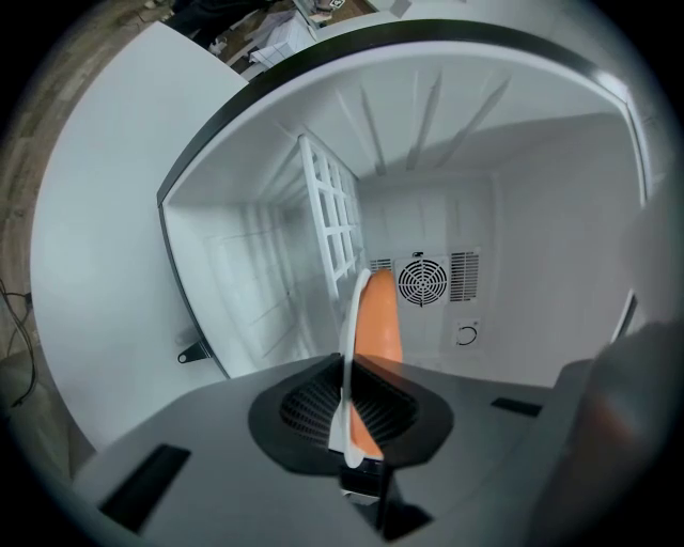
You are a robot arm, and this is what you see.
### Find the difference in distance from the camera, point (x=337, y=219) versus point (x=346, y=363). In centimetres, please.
3.1 cm

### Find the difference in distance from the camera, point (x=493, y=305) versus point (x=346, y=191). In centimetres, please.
5.6 cm

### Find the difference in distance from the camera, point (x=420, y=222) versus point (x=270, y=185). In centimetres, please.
6.9 cm

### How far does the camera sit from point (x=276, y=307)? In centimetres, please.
27.5 cm

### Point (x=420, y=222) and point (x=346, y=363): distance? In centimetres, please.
22.8 cm

